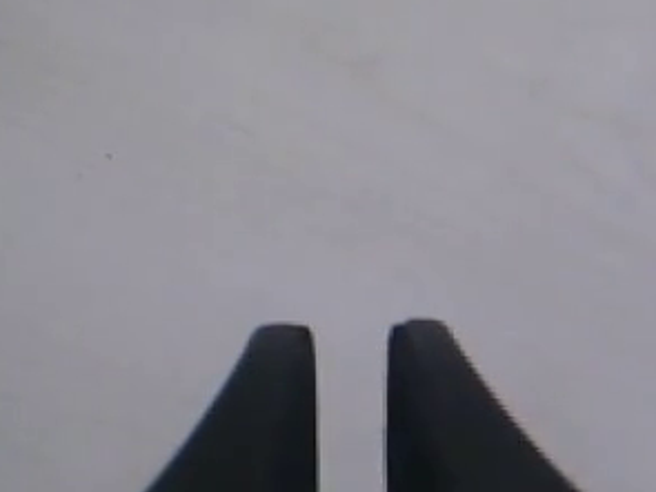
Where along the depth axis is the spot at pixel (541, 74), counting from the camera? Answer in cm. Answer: 26.6 centimeters or so.
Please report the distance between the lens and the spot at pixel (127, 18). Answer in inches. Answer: About 11.4 inches.
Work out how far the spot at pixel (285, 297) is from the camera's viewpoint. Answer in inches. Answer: The spot at pixel (285, 297) sits about 11.5 inches away.
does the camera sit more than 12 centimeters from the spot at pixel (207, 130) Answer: Yes.
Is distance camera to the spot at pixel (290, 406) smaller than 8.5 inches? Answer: Yes.
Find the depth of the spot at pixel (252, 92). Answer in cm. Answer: Estimated at 28.5 centimeters.
